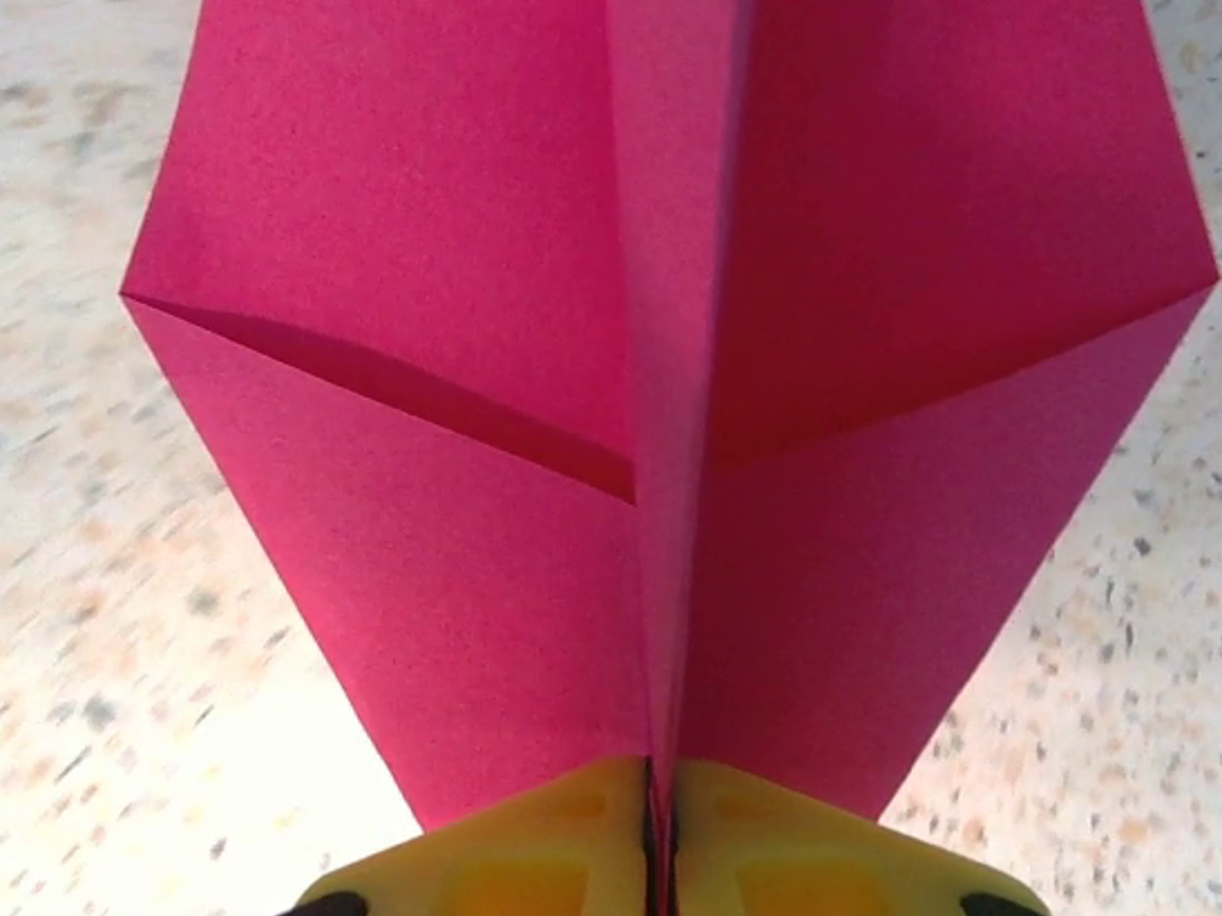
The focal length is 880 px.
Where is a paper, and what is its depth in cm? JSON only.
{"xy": [655, 325], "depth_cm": 8.5}
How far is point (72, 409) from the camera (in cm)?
13.0
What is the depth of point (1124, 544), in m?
0.127
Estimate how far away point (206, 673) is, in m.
0.137
